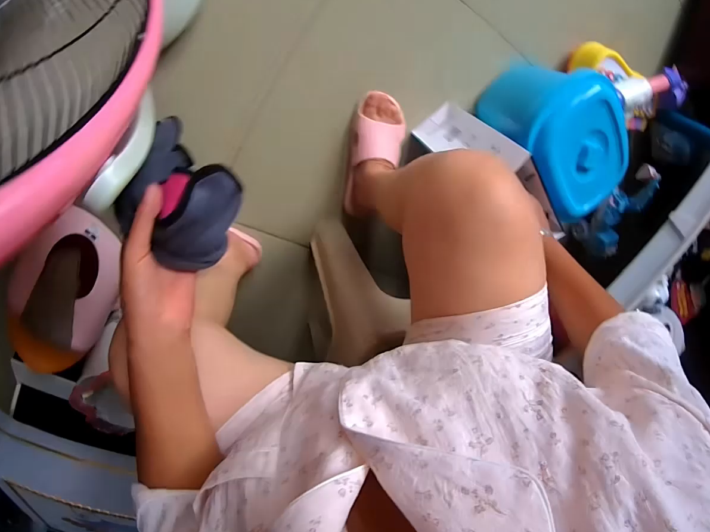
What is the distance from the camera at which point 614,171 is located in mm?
578

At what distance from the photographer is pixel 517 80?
557mm

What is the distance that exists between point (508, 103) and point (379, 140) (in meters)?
0.25

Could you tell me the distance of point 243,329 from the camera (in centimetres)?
94.8

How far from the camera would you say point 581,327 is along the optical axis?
1.168 feet

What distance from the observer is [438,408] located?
0.21 m

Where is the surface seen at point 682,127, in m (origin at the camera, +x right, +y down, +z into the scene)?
(0.906, -0.387, 0.665)

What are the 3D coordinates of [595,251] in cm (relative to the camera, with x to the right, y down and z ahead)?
(72.2, -3.9, 94.0)

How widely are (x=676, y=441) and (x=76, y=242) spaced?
2.643 feet

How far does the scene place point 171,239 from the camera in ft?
0.91

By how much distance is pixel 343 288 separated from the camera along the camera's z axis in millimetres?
619

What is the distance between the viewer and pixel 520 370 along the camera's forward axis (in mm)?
212

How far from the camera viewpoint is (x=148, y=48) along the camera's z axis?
0.794 ft

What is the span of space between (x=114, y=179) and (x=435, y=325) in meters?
0.31

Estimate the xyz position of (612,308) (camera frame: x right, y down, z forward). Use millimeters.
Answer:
(291, 52, 343)

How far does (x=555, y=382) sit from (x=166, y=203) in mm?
314

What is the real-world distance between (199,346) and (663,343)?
0.44 meters
